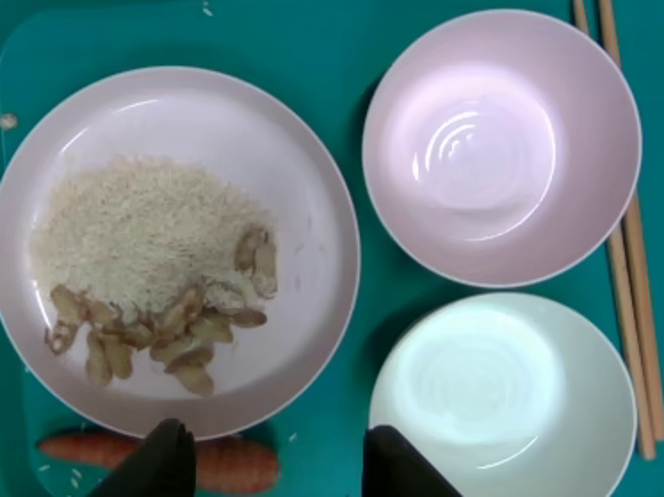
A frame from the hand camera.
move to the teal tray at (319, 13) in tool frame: 0.021 metres to the right, then 0.049 metres up, then 0.245 metres forward
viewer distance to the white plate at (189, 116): 0.295 metres
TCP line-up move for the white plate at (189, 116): 0.045 metres to the left, then 0.001 metres up
